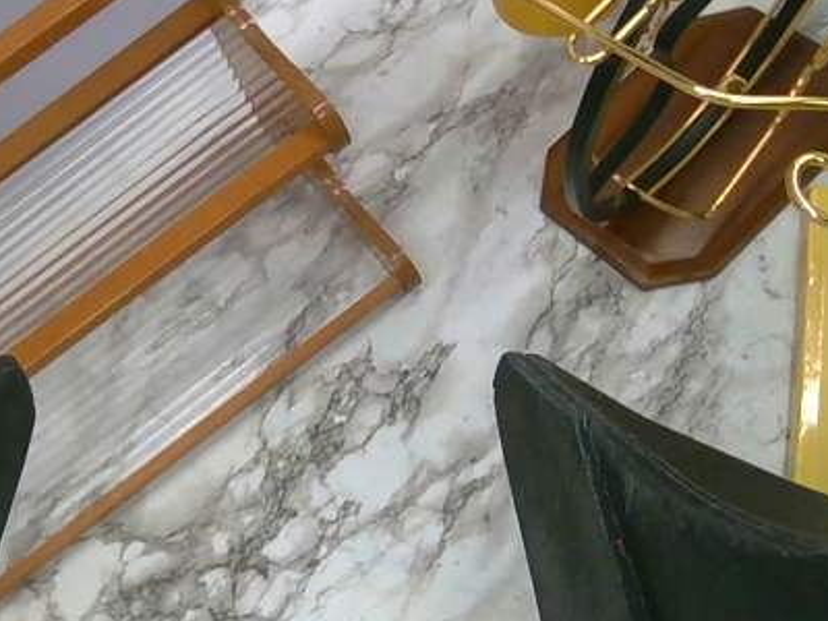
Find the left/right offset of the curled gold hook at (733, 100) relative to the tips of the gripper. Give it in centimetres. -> Right by 16.6 cm.
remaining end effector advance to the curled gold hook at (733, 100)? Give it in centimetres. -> About 15.2 cm.
